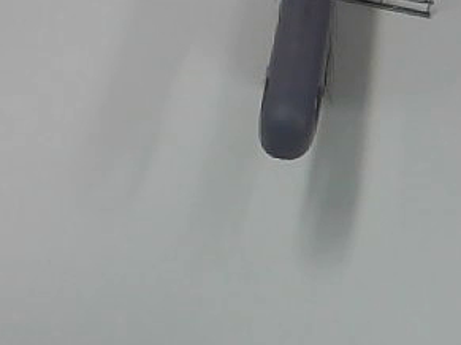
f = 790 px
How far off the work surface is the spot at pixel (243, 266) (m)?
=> Its height is 0.000 m.
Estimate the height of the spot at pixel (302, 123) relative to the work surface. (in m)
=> It's 0.111 m up.
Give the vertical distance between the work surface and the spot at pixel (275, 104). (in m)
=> It's 0.115 m up.
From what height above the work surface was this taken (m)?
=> It's 0.357 m up.
